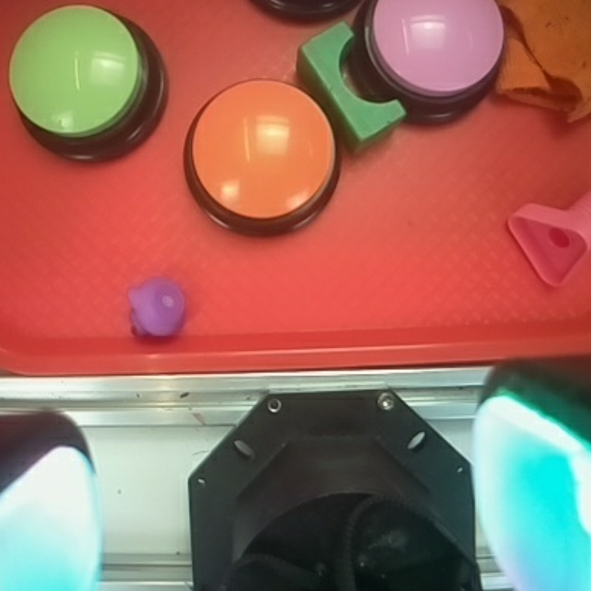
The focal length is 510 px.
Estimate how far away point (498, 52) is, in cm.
26.7
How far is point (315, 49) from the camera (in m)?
0.263
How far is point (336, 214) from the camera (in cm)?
29.3
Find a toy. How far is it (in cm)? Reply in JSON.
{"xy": [156, 306], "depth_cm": 26.5}
